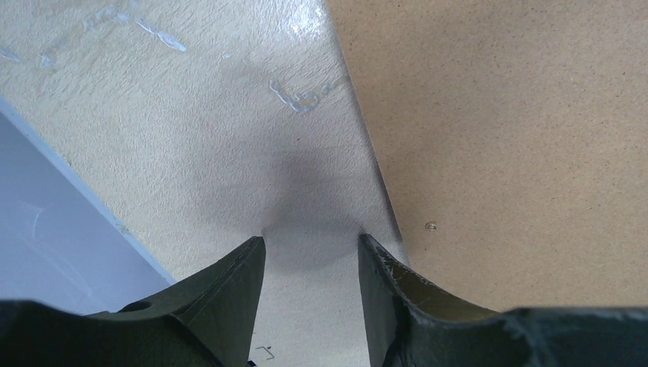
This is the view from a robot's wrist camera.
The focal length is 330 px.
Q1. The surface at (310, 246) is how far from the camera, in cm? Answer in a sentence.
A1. Along the camera's viewing axis, the surface at (310, 246) is 15.4 cm out.

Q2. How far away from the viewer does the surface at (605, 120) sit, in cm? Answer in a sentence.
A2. Seen from the camera, the surface at (605, 120) lies at a depth of 11.1 cm.

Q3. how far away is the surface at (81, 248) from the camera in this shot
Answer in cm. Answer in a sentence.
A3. Measured from the camera, the surface at (81, 248) is 16.9 cm away.

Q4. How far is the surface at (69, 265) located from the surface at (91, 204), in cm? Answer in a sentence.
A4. A straight line from the surface at (69, 265) to the surface at (91, 204) would be 4.5 cm long.

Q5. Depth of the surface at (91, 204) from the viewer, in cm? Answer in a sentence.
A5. The camera is separated from the surface at (91, 204) by 15.5 cm.

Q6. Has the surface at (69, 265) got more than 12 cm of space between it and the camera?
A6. yes

